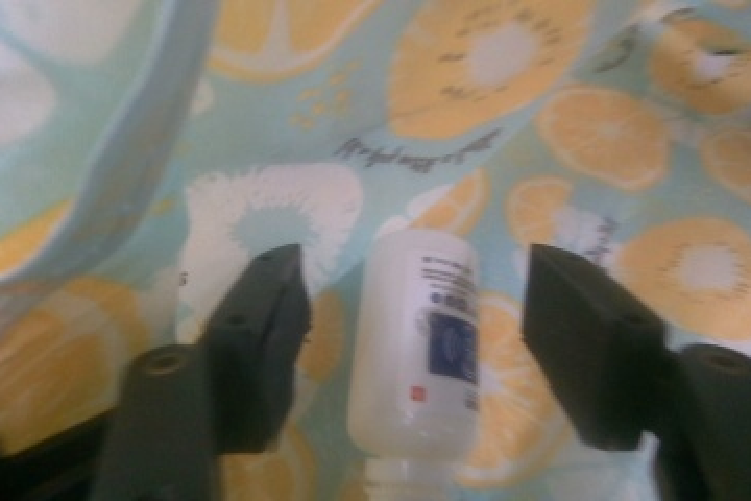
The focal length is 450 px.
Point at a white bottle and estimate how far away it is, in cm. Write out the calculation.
Position in the image: (418, 353)
Edge pixels: (355, 365), (474, 365)
Apparent size = 474 − 355 = 119 px
True size ≈ 2.8 cm
Distance from the camera = focal length × true size / apparent size = 450 × 2.8 / 119 = 10.6 cm
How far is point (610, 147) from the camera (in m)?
0.167
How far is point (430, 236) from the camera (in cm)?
11.6
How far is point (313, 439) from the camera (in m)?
0.115
